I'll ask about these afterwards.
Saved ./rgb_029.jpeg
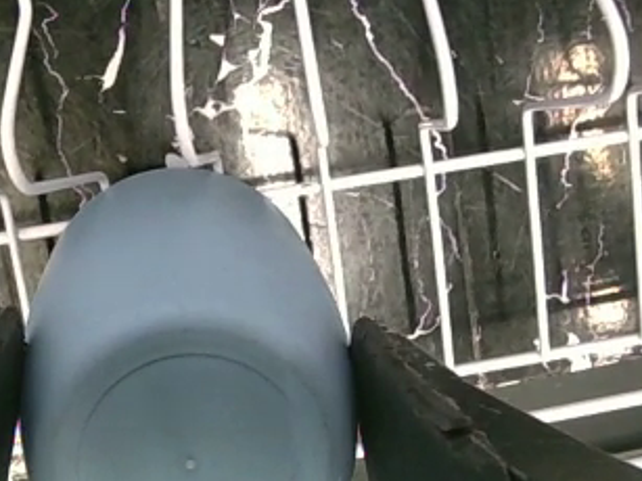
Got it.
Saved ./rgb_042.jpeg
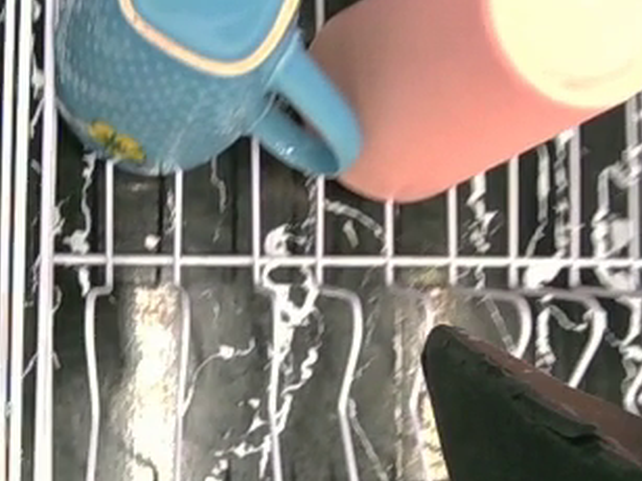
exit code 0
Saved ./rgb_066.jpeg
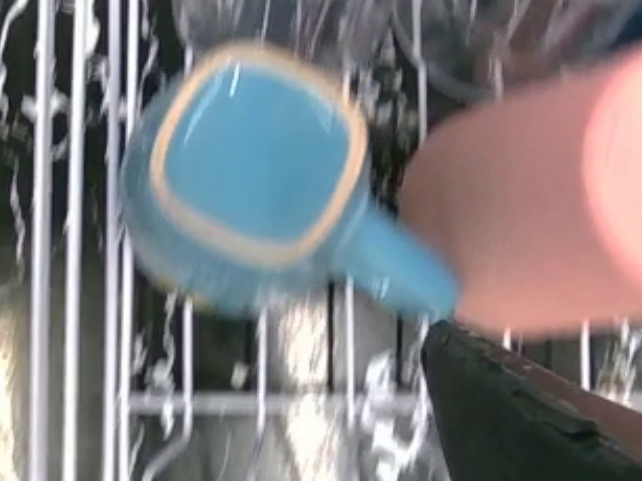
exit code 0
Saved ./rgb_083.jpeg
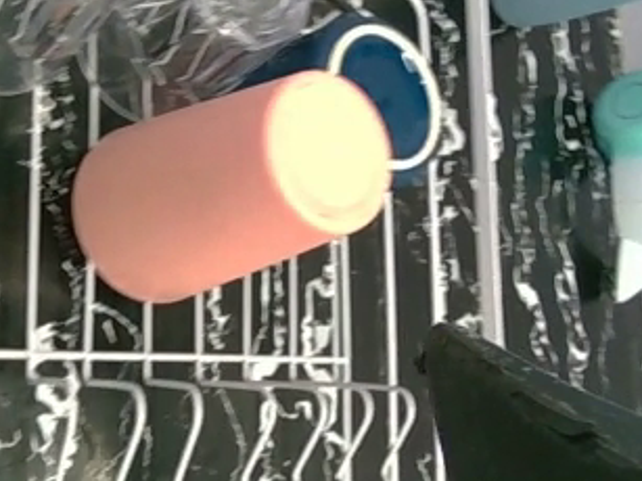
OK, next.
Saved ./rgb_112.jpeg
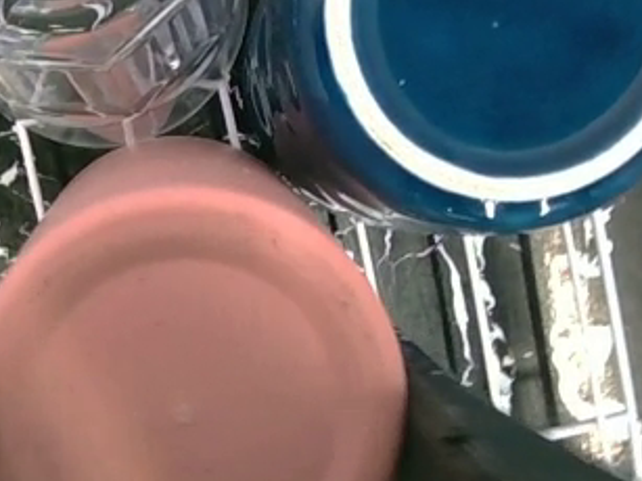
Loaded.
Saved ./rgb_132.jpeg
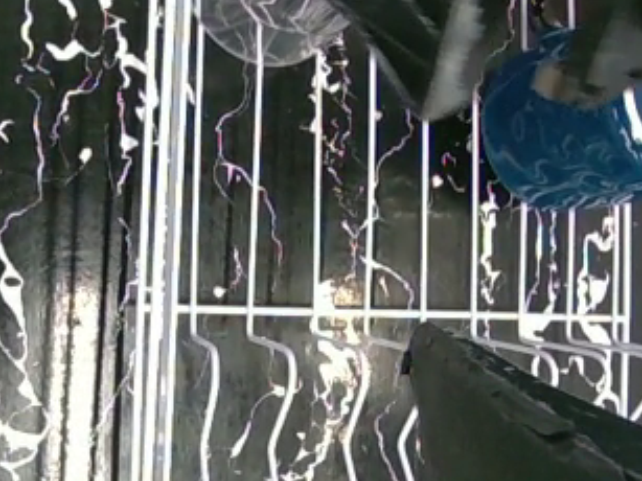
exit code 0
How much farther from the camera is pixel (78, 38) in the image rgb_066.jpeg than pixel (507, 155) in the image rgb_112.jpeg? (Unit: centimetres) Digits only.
15.9
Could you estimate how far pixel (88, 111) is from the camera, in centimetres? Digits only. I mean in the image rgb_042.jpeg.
27.1
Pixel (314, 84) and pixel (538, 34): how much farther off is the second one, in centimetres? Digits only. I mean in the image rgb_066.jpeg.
6.2
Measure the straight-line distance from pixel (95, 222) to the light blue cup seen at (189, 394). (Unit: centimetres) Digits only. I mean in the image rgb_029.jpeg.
5.1
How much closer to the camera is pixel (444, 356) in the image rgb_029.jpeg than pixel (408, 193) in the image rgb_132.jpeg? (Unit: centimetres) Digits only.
16.8
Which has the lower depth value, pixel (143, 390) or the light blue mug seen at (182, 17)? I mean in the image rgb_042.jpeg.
light blue mug seen at (182, 17)
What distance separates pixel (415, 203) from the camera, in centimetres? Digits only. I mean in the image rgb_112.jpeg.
15.7
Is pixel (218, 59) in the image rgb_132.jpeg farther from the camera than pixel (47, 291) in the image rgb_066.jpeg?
Yes.
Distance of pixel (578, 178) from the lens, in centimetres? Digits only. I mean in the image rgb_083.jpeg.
71.4
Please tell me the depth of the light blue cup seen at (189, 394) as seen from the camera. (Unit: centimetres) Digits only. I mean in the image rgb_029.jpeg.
11.9
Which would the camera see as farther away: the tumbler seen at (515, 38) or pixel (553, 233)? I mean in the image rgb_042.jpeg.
pixel (553, 233)
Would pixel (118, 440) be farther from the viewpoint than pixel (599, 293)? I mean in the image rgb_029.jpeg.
No.
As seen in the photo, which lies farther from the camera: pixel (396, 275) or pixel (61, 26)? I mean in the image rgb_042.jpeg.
pixel (396, 275)
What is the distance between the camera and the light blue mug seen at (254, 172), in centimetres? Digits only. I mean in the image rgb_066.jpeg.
20.2
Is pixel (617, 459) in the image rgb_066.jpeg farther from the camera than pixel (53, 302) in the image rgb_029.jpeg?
No.
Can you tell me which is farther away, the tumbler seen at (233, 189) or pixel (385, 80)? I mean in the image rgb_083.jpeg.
pixel (385, 80)
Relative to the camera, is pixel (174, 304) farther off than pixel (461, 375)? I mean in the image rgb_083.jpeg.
Yes.
